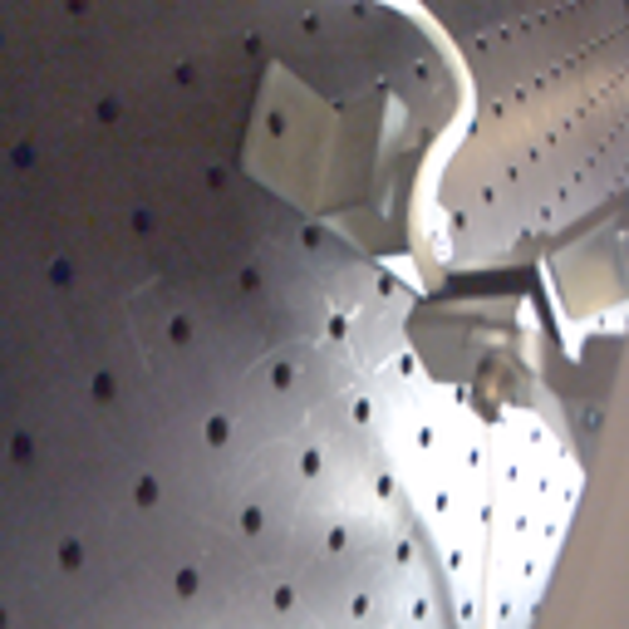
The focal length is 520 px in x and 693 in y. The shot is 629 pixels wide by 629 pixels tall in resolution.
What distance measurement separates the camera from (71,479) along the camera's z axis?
11.6 centimetres

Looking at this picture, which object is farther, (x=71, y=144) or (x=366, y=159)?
(x=366, y=159)

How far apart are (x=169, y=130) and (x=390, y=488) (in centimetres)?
11.8

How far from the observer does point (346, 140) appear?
15.3 centimetres

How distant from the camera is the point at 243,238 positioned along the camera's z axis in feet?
0.48

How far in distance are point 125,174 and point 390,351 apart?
0.328ft

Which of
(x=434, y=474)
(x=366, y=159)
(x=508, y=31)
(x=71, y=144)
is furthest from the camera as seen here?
(x=508, y=31)

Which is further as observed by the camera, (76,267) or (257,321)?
(257,321)

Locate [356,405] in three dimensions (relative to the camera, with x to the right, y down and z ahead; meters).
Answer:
(0.013, 0.023, 0.178)

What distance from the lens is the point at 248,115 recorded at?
14.5 cm

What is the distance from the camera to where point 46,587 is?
0.364 ft

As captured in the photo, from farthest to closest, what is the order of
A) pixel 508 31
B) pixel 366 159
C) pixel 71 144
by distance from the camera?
pixel 508 31
pixel 366 159
pixel 71 144

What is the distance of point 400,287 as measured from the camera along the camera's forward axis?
183mm

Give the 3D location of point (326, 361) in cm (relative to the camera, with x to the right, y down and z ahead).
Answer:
(0.2, 1.0, 16.3)

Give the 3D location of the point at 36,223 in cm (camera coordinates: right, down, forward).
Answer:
(-6.8, -1.7, 11.1)

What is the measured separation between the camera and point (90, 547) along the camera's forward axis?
0.12 metres

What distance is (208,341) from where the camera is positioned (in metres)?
0.14

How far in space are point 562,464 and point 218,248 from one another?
220 mm

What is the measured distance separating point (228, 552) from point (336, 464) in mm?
42

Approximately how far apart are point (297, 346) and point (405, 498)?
0.214 feet

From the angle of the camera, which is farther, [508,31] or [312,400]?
[508,31]

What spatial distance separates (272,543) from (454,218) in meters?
0.12

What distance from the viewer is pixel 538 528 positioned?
249mm
